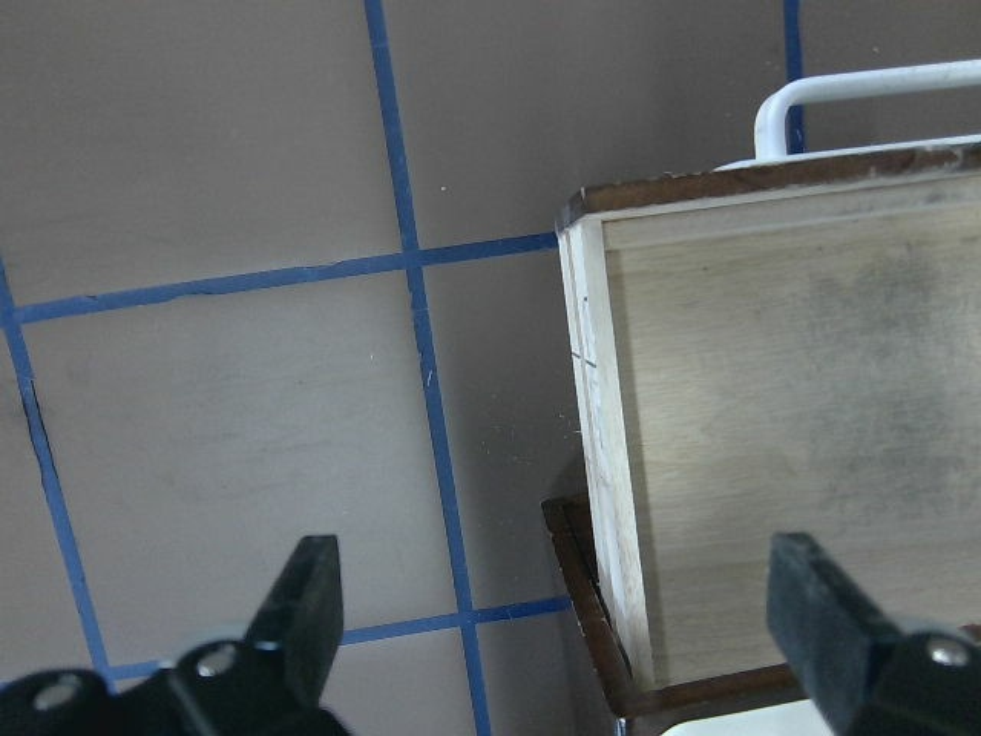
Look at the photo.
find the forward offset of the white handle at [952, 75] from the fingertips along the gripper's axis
approximately 160 mm
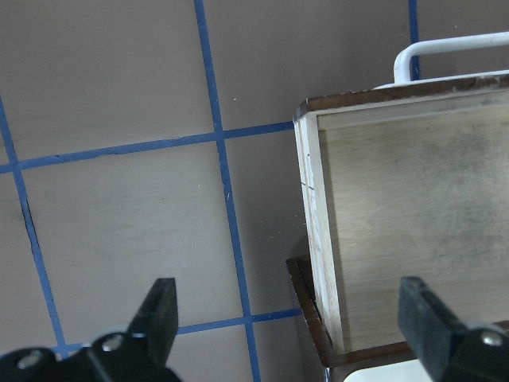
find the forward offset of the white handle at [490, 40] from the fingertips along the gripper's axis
approximately 165 mm
